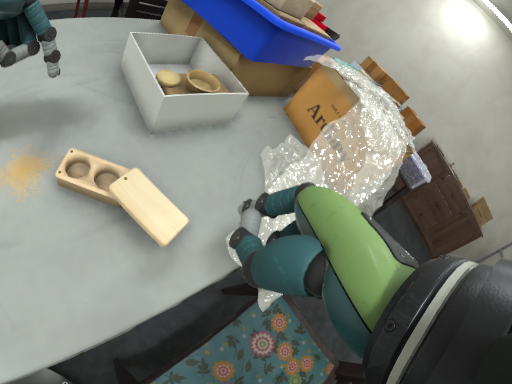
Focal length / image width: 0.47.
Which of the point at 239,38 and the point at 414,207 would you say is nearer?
the point at 239,38

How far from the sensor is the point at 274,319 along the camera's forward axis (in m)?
0.620

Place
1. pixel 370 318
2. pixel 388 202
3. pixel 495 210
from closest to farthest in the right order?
pixel 370 318, pixel 388 202, pixel 495 210

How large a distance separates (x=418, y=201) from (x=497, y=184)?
4.168 ft

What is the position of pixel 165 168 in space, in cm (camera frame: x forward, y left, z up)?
(33.6, 13.4, 3.5)

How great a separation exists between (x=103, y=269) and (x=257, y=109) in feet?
1.539

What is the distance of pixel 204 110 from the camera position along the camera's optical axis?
0.380 m

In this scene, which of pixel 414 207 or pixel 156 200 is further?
pixel 414 207

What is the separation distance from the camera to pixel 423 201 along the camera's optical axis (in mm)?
2506

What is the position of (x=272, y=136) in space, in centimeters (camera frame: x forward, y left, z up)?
(52.4, -3.7, 12.4)

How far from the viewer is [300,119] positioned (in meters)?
0.583

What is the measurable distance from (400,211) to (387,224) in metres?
0.589

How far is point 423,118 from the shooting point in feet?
8.475

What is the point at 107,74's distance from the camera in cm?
35.9

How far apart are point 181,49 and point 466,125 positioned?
3409 mm

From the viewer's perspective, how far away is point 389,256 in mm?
77

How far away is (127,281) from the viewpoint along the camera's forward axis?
23.2cm

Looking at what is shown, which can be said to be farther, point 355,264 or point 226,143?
point 226,143

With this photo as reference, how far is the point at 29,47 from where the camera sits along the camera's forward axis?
0.124m

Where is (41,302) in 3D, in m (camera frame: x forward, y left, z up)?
(0.162, 0.226, -0.117)

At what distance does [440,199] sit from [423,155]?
58.7 cm

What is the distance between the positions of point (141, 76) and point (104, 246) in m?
0.268

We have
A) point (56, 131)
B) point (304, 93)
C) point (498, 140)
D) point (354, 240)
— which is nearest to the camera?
point (354, 240)
